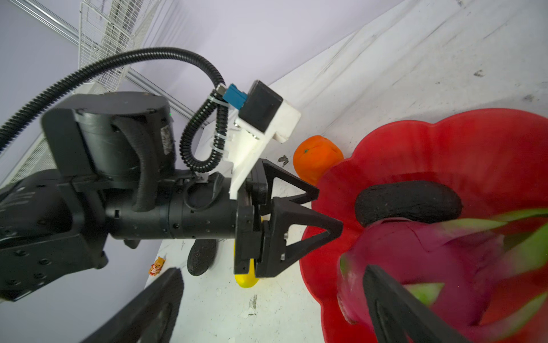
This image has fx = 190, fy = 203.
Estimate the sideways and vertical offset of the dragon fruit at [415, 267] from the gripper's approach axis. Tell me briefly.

It's 106mm right and 37mm down in the gripper's frame.

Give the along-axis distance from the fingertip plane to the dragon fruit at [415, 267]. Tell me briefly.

30mm.

